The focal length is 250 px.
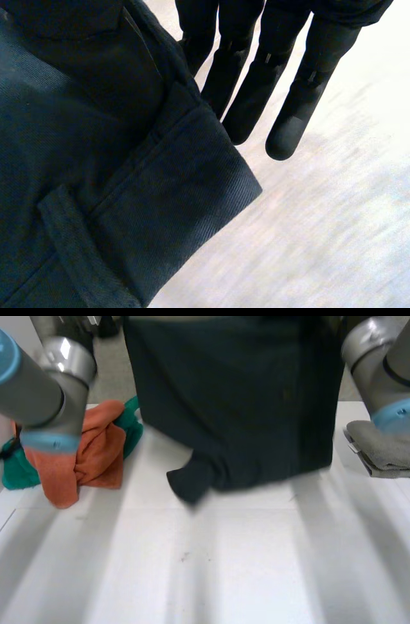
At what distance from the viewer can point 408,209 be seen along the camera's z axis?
1.292ft

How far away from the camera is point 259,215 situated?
430mm

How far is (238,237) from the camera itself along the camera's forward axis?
43.2cm
